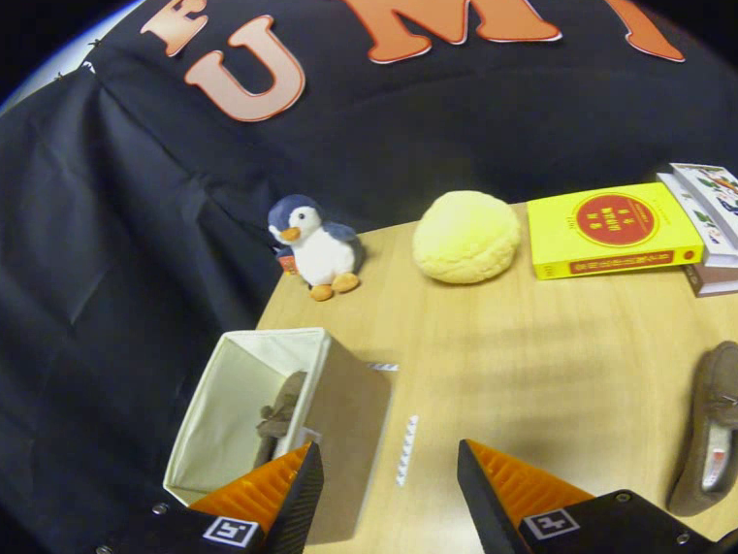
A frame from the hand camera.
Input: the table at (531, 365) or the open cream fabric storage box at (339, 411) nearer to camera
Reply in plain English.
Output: Of the table at (531, 365) and the open cream fabric storage box at (339, 411), the shallower in depth is the open cream fabric storage box.
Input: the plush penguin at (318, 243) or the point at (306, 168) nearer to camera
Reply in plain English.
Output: Of the plush penguin at (318, 243) and the point at (306, 168), the shallower in depth is the plush penguin at (318, 243).
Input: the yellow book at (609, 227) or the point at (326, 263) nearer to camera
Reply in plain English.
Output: Of the yellow book at (609, 227) and the point at (326, 263), the shallower in depth is the yellow book at (609, 227).
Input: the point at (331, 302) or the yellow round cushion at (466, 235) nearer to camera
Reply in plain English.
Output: Of the point at (331, 302) and the yellow round cushion at (466, 235), the shallower in depth is the yellow round cushion at (466, 235).
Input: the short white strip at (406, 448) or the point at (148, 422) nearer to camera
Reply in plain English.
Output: Of the short white strip at (406, 448) and the point at (148, 422), the shallower in depth is the short white strip at (406, 448).
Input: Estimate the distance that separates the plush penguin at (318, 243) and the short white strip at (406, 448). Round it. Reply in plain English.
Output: Between the plush penguin at (318, 243) and the short white strip at (406, 448), the distance is 43 cm.
